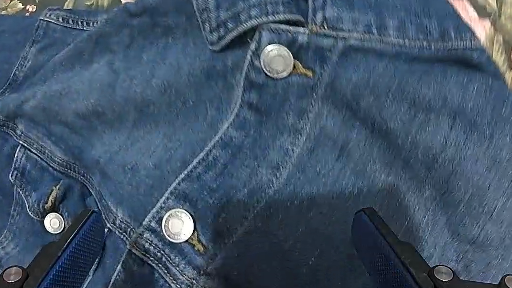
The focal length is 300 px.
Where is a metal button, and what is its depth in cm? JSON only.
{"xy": [276, 57], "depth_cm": 14.4}
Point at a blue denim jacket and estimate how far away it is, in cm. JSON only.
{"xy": [151, 106], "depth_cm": 17.4}
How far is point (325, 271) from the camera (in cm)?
10.6
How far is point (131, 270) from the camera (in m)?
0.130
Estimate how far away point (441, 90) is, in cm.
10.0
